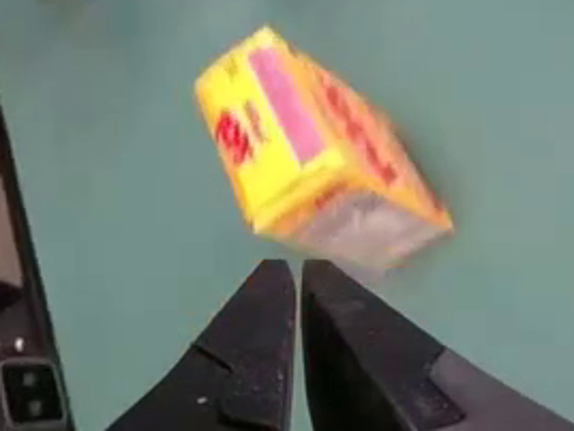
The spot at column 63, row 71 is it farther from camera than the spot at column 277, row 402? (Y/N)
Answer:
Y
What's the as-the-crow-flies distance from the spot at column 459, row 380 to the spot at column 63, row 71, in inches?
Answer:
around 20.1 in
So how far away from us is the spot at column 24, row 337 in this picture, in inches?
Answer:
around 18.0 in
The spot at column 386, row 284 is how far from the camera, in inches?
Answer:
around 13.9 in
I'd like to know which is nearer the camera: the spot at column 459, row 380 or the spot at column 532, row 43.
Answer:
the spot at column 459, row 380
